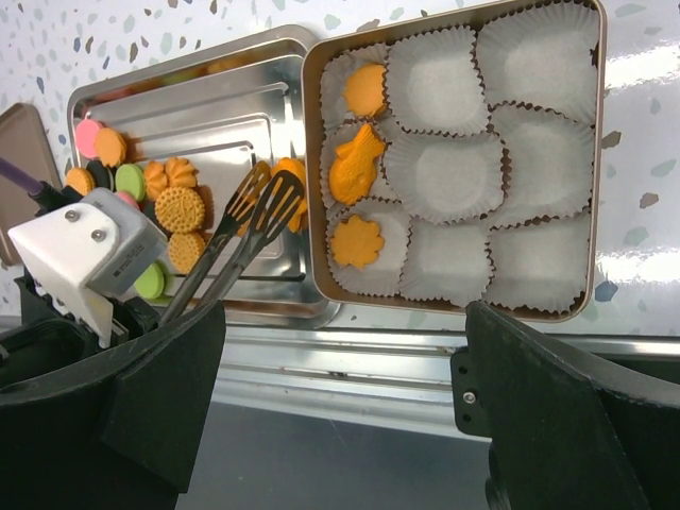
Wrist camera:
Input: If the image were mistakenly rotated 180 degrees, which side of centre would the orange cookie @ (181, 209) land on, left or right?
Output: Right.
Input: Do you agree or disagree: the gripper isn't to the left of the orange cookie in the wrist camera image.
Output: Agree.
